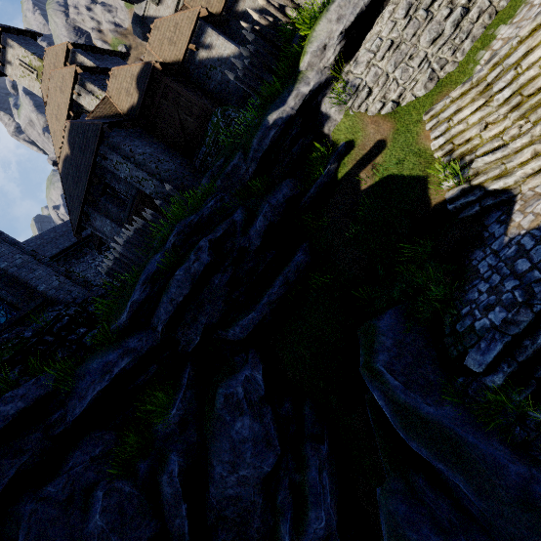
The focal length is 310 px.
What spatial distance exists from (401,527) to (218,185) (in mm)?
10452

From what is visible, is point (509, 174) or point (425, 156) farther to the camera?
point (425, 156)

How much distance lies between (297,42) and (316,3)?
1.28 metres

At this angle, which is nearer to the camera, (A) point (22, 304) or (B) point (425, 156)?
(B) point (425, 156)

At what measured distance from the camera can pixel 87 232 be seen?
30.5 m

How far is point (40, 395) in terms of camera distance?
290 inches

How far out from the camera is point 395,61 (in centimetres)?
973

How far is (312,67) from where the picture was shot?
10532 millimetres

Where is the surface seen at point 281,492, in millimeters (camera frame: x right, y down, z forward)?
(246, 5244, 7290)

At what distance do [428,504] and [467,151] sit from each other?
7957 millimetres

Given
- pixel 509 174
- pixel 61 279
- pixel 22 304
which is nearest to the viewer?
pixel 509 174

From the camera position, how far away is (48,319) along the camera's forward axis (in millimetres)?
9868

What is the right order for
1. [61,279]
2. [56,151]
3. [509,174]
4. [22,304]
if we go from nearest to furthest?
1. [509,174]
2. [22,304]
3. [61,279]
4. [56,151]

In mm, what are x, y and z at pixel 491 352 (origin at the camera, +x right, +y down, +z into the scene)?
(3782, 1409, 5488)

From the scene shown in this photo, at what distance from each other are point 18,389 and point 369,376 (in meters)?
8.00

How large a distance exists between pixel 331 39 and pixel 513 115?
5764mm

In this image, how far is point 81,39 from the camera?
78.6 meters

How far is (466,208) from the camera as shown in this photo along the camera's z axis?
8175 millimetres

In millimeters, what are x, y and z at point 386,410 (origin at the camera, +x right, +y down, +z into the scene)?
(2140, 2620, 5864)

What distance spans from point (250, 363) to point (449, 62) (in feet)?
34.4

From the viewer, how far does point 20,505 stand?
6.41m

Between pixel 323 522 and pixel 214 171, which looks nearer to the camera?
pixel 323 522

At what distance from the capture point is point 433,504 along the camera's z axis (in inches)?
199
